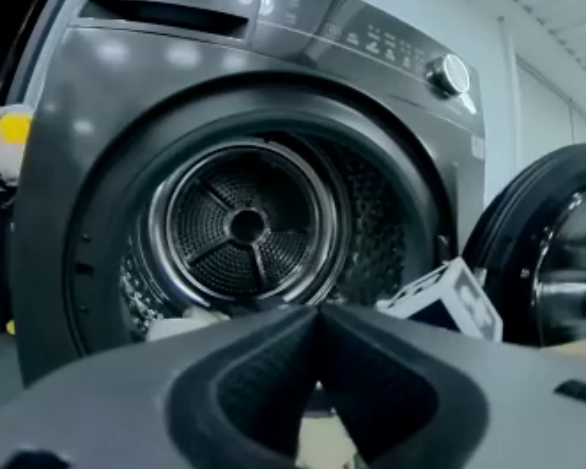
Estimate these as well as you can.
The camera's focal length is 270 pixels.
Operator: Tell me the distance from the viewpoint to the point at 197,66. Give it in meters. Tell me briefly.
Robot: Looks like 0.214m.
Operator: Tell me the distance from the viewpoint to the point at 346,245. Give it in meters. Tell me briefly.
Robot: Looks like 0.748m.
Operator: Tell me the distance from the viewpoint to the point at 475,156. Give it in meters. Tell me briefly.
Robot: Looks like 0.342m.
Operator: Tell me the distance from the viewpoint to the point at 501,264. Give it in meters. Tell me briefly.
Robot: Looks like 0.292m.
